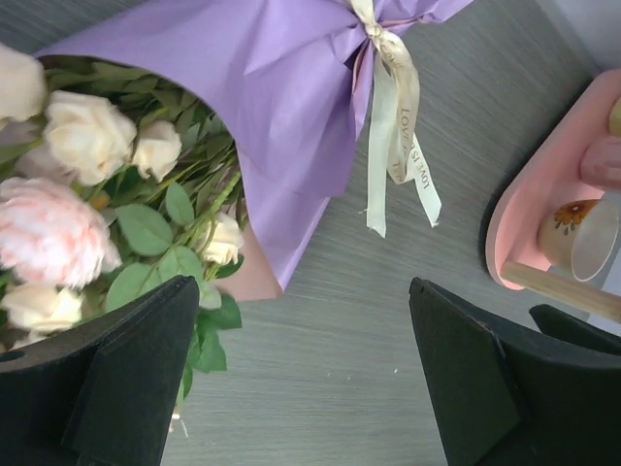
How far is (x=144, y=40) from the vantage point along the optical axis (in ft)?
0.622

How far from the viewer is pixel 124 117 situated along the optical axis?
20.0cm

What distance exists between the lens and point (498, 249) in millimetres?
521

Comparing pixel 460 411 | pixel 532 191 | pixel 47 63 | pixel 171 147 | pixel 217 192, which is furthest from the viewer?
pixel 532 191

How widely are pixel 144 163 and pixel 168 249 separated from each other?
0.063 metres

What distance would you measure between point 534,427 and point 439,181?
1.405ft

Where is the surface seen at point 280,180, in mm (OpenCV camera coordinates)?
(-26, -47, 323)

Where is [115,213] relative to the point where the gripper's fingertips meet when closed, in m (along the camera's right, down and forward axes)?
(-0.117, -0.032, 0.085)

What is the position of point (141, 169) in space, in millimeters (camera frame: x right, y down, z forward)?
(-106, -41, 235)

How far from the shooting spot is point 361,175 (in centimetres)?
40.7

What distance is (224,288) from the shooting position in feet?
1.126

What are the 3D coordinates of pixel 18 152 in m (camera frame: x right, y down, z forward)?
(-0.158, -0.045, 0.204)

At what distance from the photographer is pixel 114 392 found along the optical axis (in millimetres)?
85

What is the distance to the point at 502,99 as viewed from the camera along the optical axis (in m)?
0.489

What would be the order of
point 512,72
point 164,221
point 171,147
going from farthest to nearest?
point 512,72
point 164,221
point 171,147

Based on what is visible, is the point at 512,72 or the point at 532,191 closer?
the point at 512,72

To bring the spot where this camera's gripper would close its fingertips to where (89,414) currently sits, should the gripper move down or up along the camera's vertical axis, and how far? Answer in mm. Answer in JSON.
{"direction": "down", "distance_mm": 17}

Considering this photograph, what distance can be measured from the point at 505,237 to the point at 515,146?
0.129 metres

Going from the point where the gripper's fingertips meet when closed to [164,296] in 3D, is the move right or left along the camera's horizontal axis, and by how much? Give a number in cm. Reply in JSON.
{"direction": "left", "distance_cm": 4.2}

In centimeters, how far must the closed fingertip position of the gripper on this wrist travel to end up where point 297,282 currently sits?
25.4

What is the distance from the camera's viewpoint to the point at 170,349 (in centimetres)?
11.8

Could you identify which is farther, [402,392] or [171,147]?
[402,392]

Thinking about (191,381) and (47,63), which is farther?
(191,381)

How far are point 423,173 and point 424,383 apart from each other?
1.031 ft

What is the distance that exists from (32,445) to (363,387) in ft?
1.558

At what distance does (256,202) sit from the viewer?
1.036 feet

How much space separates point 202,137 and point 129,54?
96 mm
